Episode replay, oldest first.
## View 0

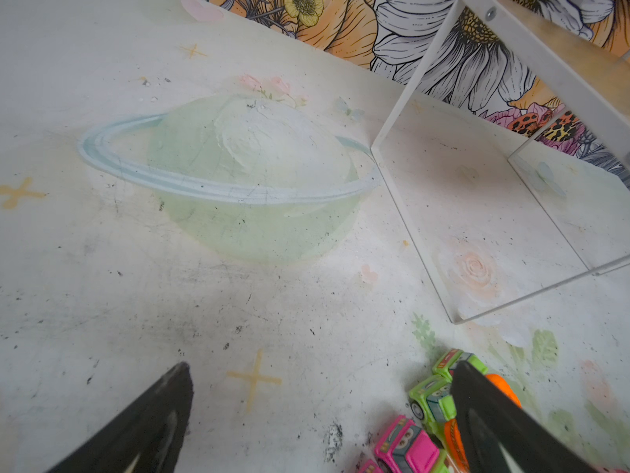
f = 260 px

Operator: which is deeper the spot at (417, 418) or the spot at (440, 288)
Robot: spot at (440, 288)
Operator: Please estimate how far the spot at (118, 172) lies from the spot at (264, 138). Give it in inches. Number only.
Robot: 5.0
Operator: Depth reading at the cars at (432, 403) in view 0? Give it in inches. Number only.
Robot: 6.8
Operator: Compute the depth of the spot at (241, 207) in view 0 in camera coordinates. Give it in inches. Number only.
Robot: 8.7
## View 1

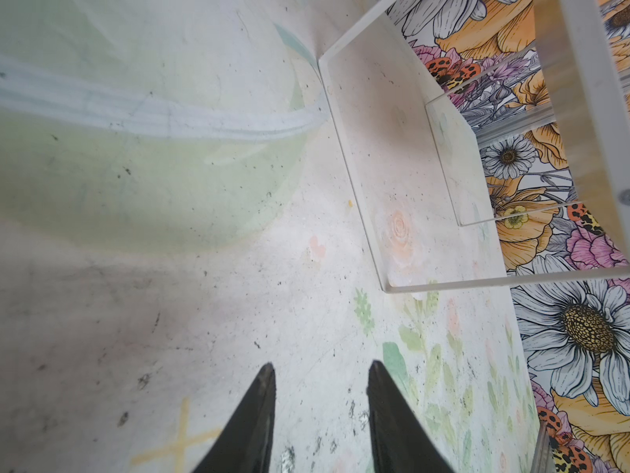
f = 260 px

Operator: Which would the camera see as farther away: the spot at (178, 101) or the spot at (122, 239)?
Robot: spot at (178, 101)
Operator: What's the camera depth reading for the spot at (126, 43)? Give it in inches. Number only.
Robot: 4.8
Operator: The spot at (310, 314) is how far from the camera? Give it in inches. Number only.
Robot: 6.7
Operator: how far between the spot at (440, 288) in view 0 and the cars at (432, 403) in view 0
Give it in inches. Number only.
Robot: 4.1
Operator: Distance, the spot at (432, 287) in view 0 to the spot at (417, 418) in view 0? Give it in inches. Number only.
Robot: 4.1
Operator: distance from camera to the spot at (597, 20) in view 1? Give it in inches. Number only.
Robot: 4.7
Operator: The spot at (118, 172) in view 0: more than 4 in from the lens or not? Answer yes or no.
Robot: Yes.
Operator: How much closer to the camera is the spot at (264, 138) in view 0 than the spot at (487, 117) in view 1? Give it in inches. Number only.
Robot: 17.5
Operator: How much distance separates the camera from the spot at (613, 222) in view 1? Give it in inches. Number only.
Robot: 5.7
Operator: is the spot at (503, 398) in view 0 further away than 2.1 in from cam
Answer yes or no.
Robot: Yes.
